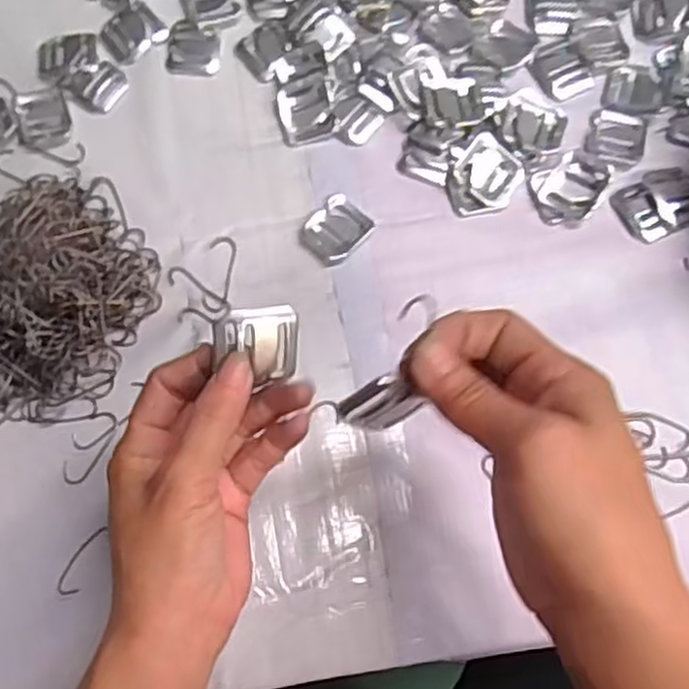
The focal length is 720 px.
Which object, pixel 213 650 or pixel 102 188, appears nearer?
pixel 213 650

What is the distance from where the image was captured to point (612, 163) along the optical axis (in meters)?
0.451

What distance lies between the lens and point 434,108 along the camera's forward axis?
450mm

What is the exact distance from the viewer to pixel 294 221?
0.426 metres

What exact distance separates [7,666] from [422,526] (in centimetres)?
22.2

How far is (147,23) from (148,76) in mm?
32

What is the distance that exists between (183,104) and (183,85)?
0.039ft

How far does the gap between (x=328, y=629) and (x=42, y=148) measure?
315mm

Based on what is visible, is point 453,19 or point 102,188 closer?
point 102,188

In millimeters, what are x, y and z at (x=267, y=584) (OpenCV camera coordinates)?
(-39, 123, 350)

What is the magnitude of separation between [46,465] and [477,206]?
0.904ft

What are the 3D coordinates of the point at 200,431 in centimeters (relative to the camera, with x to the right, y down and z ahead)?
(-5.5, 3.4, 26.7)

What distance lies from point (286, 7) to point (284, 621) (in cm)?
35.9

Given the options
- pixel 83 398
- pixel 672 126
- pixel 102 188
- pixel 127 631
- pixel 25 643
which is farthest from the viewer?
pixel 672 126

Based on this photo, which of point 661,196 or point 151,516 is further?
point 661,196

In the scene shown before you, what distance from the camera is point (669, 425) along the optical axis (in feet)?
1.321

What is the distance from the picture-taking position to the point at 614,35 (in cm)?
48.6

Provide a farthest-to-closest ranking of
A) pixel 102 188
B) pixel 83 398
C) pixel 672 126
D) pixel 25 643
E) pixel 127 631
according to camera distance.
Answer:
pixel 672 126
pixel 102 188
pixel 83 398
pixel 25 643
pixel 127 631

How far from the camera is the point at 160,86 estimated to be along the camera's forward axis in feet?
1.482

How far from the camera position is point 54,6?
46.5 centimetres

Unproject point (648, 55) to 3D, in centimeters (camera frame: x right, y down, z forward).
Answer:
(17.1, -15.9, 48.1)

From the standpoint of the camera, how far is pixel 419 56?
18.23 inches

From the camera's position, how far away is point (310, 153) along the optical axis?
443 millimetres
